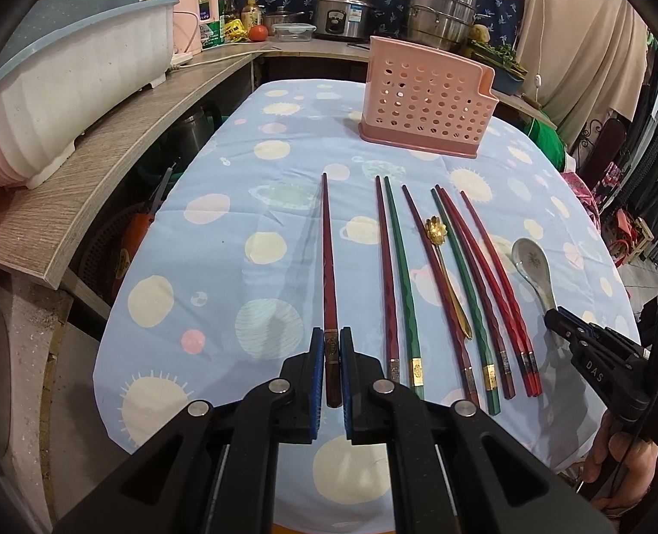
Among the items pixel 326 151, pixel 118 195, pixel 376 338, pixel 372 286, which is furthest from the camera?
pixel 118 195

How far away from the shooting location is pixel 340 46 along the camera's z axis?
669 mm

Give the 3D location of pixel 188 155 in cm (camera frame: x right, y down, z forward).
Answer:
(-34.5, -27.1, 53.9)

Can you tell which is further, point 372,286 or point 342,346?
point 372,286

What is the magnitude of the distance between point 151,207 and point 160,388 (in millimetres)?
484

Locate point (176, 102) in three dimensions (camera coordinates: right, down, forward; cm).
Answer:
(-20.7, -22.4, 26.3)

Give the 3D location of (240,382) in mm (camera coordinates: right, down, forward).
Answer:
(-59, 77, 156)

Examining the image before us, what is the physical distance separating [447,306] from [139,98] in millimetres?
531

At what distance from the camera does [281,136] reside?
0.32m

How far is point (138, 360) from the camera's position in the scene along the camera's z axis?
152 mm

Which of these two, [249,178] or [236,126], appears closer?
[249,178]

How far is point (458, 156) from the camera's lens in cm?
33.3

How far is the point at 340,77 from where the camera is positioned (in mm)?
713

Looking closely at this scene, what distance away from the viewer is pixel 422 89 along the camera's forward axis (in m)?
0.26

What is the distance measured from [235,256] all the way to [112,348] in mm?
136

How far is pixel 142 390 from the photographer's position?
141 mm

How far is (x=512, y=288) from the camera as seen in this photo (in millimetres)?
212

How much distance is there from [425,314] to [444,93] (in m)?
0.28

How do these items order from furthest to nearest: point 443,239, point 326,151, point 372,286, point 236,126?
point 236,126 > point 326,151 > point 443,239 > point 372,286

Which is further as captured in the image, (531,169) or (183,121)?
(183,121)

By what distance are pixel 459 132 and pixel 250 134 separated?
0.963 ft

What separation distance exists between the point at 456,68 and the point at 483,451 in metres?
0.36

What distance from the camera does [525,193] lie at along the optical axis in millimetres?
304
